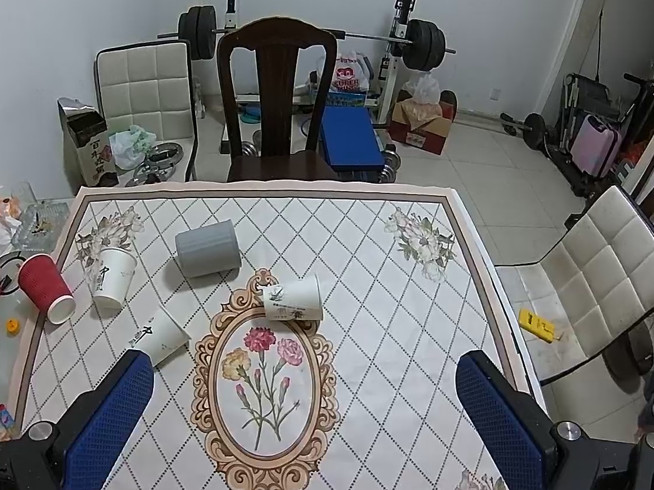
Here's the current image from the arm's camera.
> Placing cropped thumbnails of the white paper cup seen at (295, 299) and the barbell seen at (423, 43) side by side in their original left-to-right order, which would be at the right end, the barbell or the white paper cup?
the barbell
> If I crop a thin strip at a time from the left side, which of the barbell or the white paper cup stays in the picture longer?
the barbell
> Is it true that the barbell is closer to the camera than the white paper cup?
no
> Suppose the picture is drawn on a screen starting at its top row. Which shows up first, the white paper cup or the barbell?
the barbell
